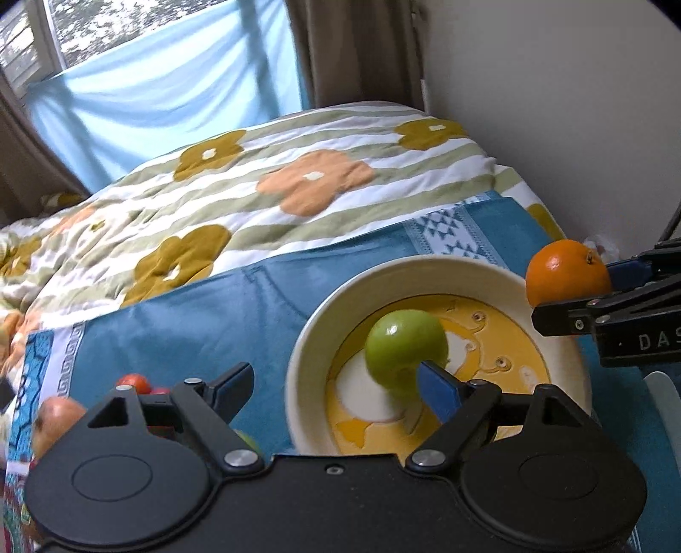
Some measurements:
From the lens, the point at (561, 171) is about 648 mm away.
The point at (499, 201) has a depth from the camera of 313 mm.
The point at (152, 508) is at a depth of 40 mm.
